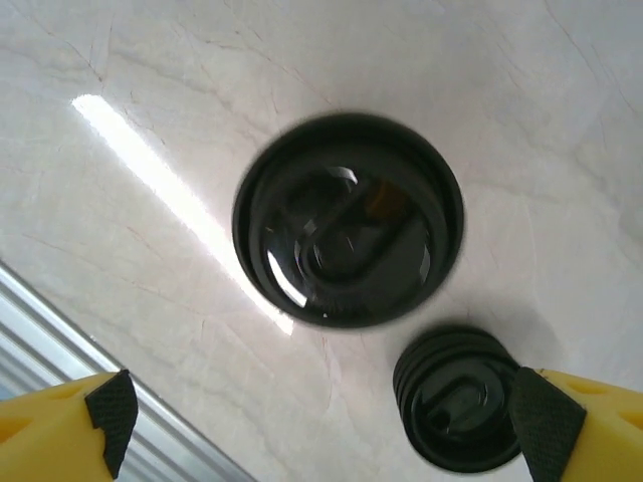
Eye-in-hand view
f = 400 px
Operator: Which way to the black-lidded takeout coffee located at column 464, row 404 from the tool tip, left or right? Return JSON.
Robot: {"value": "right"}
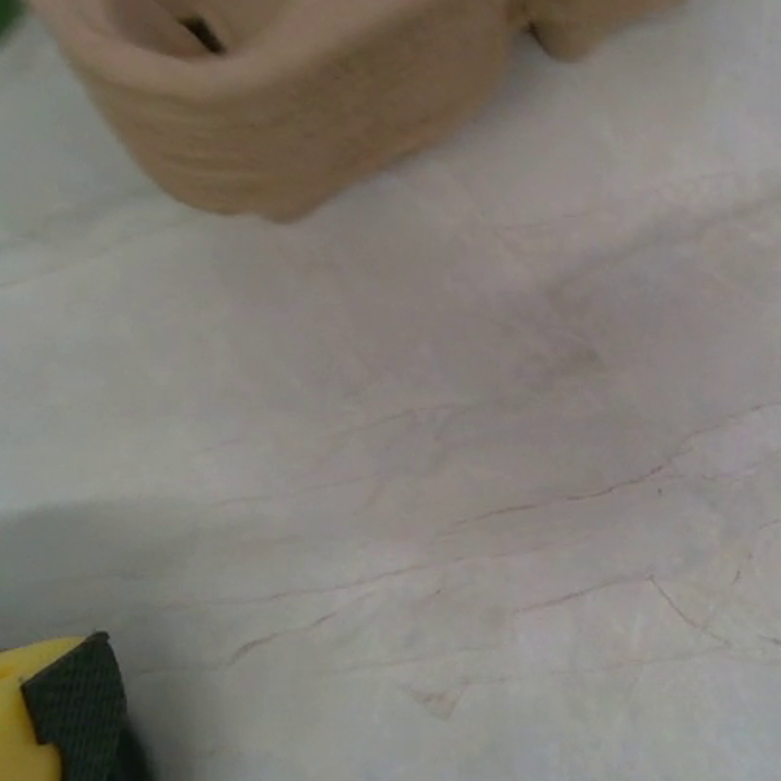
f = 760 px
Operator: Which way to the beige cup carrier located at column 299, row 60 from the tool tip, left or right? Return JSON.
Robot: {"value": "left"}
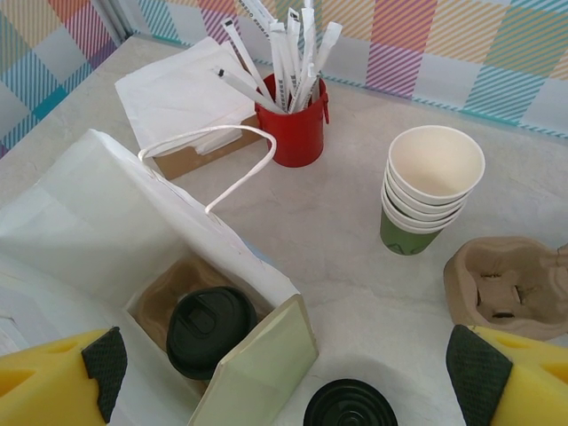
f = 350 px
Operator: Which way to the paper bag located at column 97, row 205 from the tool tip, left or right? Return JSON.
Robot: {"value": "left"}
